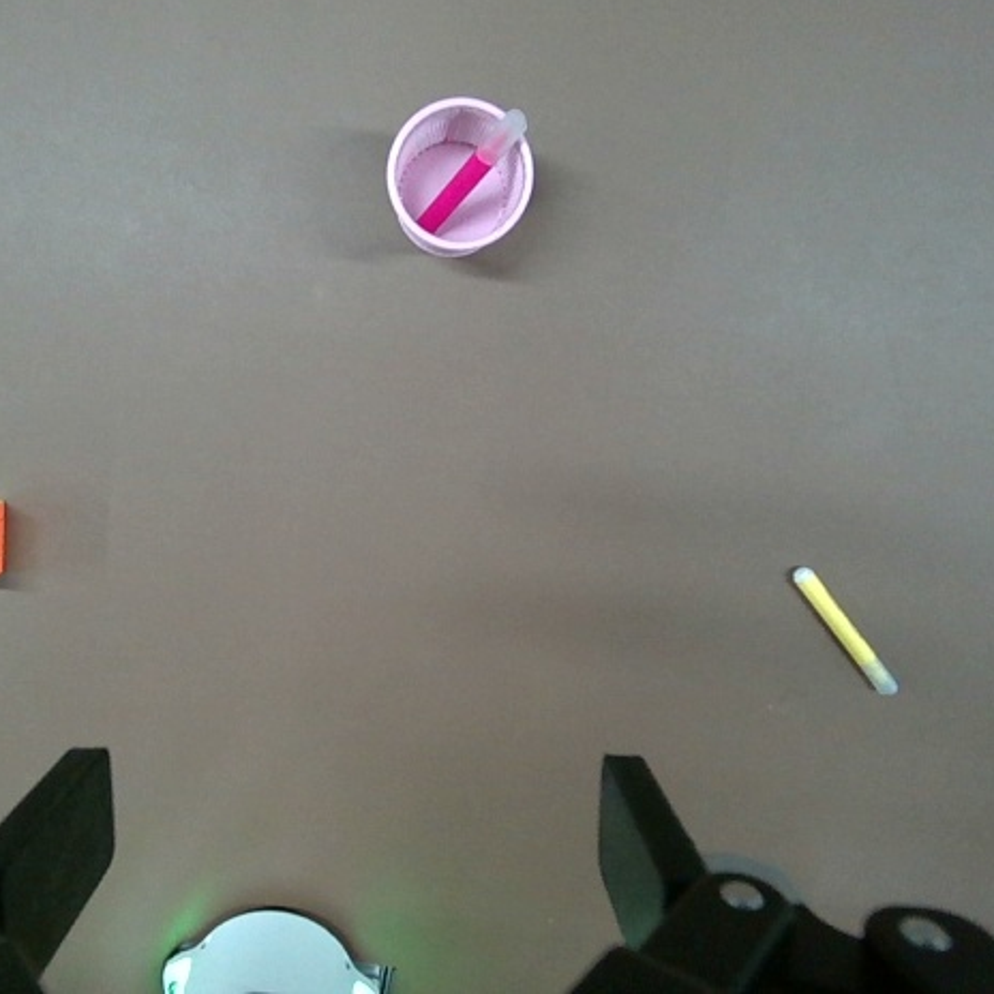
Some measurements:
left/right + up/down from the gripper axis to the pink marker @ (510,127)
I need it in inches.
Move 2.8 inches right and 9.8 inches up.

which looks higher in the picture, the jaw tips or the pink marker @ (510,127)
In the picture, the pink marker @ (510,127) appears higher than the jaw tips.

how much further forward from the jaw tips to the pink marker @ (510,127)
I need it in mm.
About 352 millimetres, forward only.

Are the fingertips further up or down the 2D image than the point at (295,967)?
In the 2D image, the fingertips appear further up.

